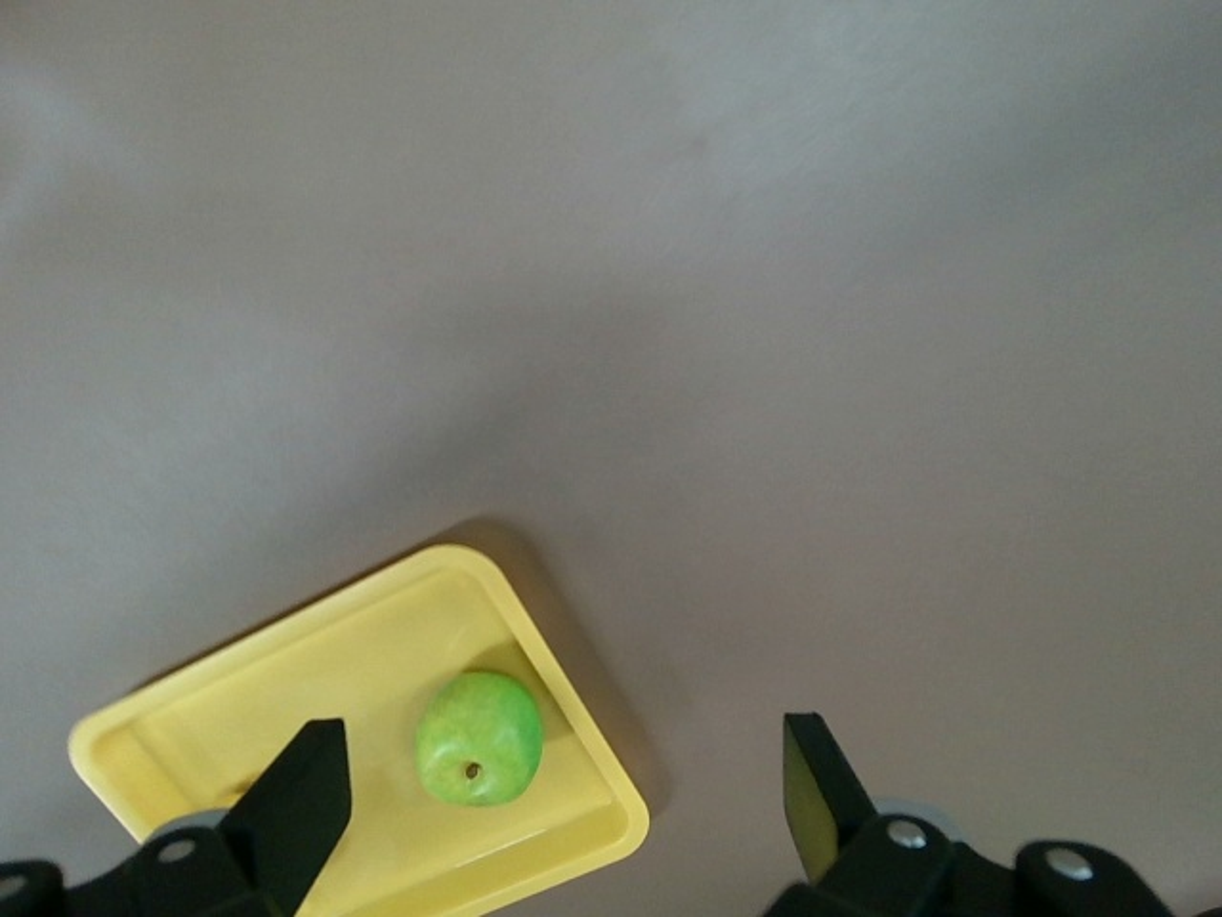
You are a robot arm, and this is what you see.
the green apple at (x=482, y=726) observed depth (cm) = 44
the green apple at (x=482, y=726) real width (cm) = 8
